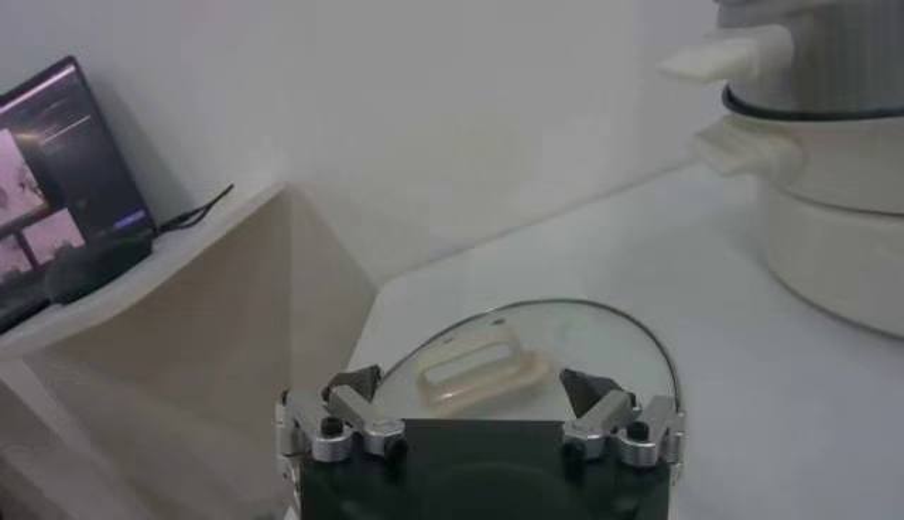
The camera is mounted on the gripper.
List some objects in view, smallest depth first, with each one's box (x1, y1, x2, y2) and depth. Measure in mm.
glass pot lid: [373, 300, 682, 421]; 346 mm
black computer mouse: [44, 237, 153, 304]; 429 mm
black computer monitor: [0, 57, 154, 290]; 642 mm

